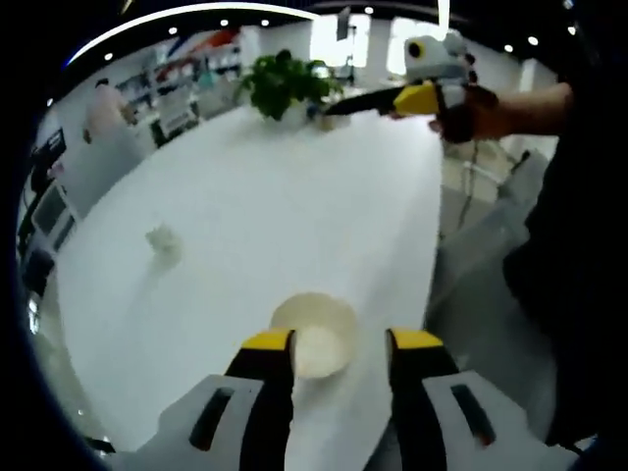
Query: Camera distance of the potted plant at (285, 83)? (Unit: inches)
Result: Approximately 20.1 in.
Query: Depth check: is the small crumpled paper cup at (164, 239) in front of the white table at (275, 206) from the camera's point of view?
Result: yes
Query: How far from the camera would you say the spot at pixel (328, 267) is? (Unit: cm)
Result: Estimated at 32.4 cm.
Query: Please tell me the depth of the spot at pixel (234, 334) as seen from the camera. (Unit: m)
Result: It's roughly 0.243 m from the lens.
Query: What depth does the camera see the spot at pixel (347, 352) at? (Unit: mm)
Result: Looks like 140 mm.
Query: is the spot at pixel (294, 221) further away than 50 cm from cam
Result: no
